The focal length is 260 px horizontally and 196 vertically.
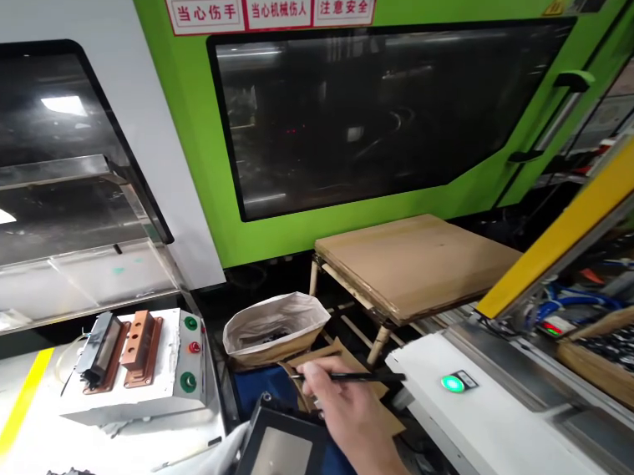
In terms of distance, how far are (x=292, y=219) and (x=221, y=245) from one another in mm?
275

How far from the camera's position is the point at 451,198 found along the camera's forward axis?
123.5cm

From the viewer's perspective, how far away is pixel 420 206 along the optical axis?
4.012 feet

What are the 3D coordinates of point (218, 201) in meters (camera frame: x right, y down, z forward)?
(-0.289, -0.142, 0.724)

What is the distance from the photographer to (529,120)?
1.103m

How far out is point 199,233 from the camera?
0.734 meters

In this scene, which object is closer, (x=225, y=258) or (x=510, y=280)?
(x=510, y=280)

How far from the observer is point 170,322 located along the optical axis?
738 millimetres

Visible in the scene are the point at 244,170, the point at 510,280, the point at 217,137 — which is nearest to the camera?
the point at 510,280

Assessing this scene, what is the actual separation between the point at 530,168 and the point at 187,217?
1468 mm

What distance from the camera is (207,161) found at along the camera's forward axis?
62.9cm

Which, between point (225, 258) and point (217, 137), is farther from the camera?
point (225, 258)

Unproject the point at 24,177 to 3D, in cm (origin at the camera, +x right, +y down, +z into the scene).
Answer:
(-45.3, -12.3, 31.0)

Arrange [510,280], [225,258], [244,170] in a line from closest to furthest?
1. [510,280]
2. [225,258]
3. [244,170]

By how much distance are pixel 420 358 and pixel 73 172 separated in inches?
28.99

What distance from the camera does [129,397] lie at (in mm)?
551

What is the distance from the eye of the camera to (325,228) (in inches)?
41.06

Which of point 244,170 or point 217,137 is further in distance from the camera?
point 244,170

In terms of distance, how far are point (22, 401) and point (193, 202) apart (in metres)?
0.994

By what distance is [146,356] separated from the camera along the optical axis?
61.0cm

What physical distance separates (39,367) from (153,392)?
594mm

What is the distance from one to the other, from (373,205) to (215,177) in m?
0.645

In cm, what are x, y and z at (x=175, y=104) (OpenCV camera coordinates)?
(-30.6, -38.9, 50.4)
